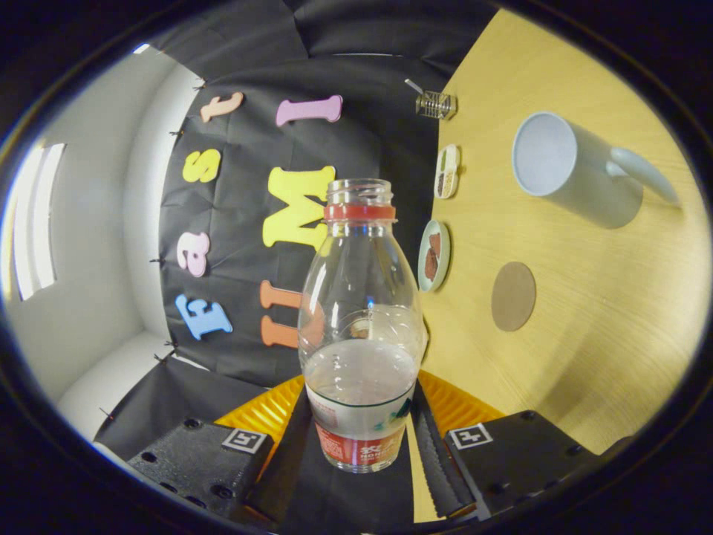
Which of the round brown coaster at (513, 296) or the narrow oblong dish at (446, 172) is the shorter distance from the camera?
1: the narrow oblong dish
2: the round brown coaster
2: the round brown coaster
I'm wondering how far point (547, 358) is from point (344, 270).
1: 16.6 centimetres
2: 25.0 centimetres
2: 25.0 centimetres
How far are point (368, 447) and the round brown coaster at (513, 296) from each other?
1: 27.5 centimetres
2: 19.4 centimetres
1: 27.5 centimetres
